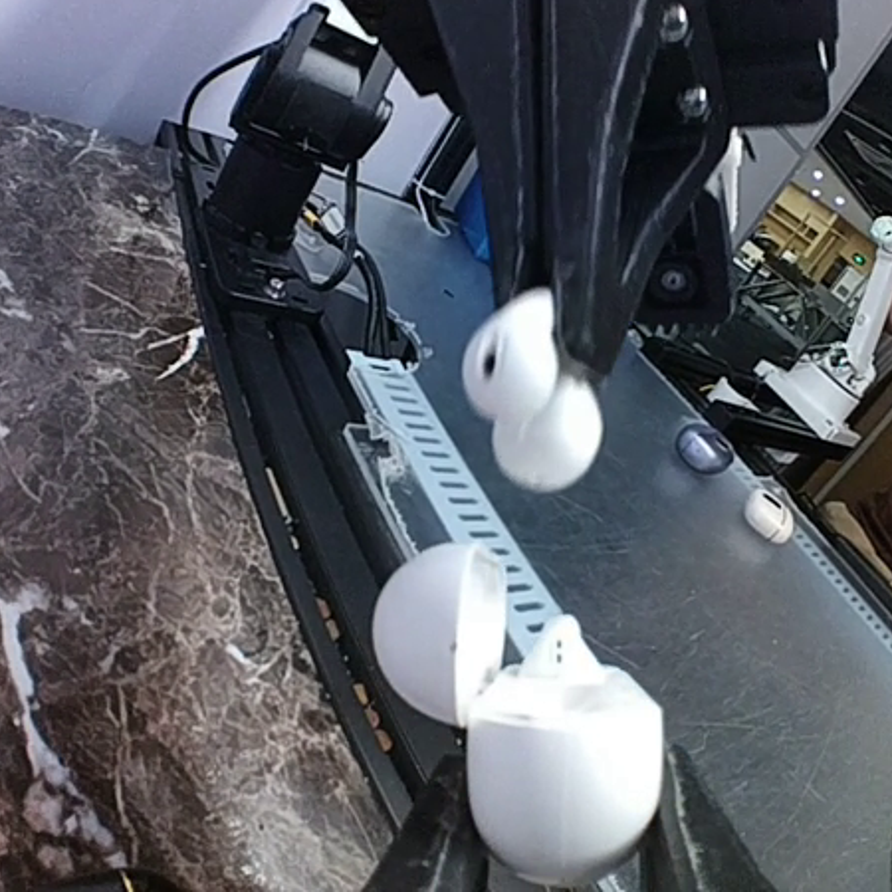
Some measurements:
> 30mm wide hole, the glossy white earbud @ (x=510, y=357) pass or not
yes
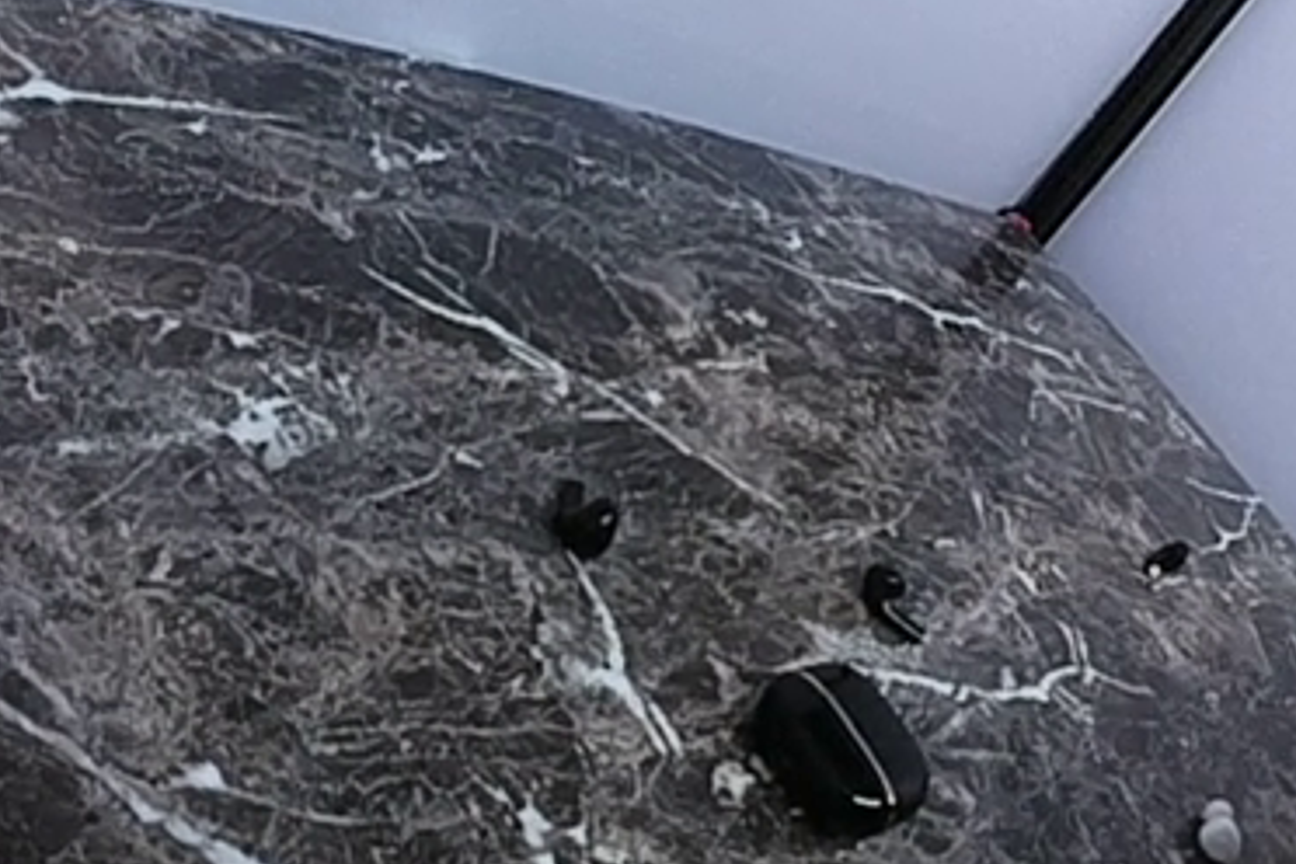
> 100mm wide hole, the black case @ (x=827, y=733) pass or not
yes
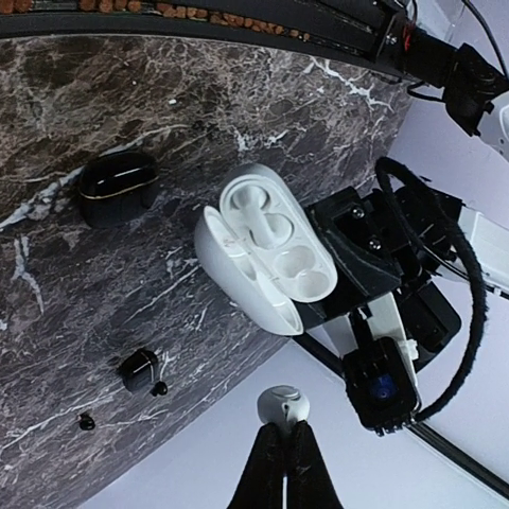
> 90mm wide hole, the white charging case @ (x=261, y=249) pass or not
yes
